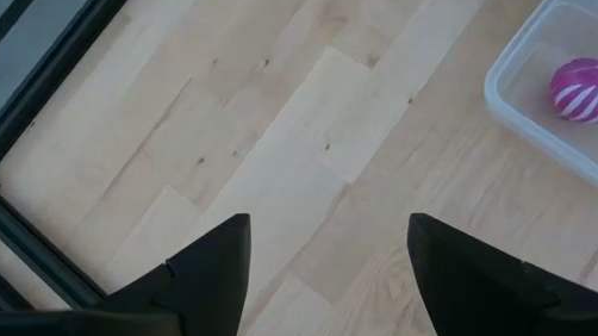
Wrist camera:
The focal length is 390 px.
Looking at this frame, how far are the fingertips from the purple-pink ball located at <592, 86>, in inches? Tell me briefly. 11 inches from the fingertips.
